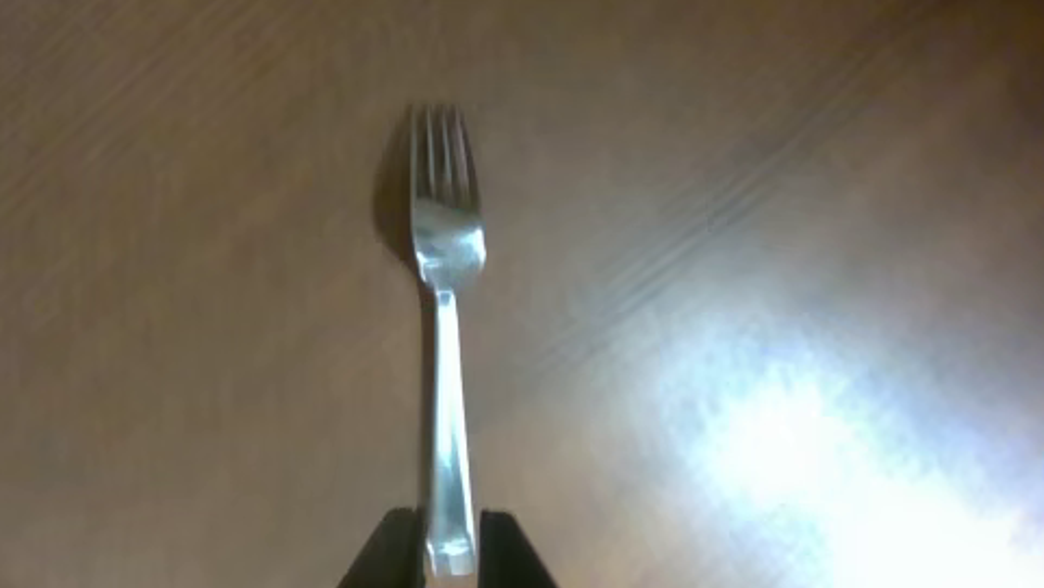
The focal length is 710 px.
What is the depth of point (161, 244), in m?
0.26
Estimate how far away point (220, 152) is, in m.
0.25
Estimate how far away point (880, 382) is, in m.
0.32
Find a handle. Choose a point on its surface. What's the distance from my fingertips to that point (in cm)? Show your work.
Where the fingertips would meet: at (443, 542), depth ~ 9.5 cm
Handle: at (454, 517), depth ~ 29.2 cm
Forward = object depth - fingertip depth = 29.2 - 9.5 = 19.7 cm
Right of the fingertips ~ 0.4 cm
Down from the fingertips ~ 6.2 cm
Distance = sqrt(forward**2 + right**2 + down**2) = sqrt(19.7**2 + 0.4**2 + 6.2**2) = 20.7 cm
